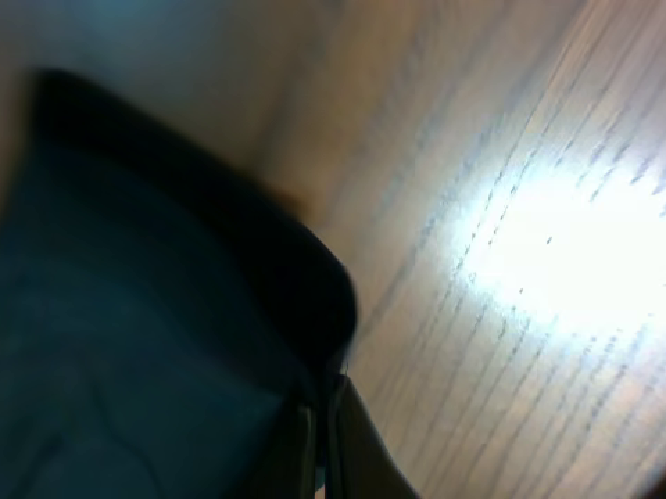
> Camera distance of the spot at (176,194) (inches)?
about 5.1 in
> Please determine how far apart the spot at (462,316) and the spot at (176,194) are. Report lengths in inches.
about 3.7 in
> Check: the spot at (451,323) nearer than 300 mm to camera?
yes
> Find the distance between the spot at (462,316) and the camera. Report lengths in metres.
about 0.140 m
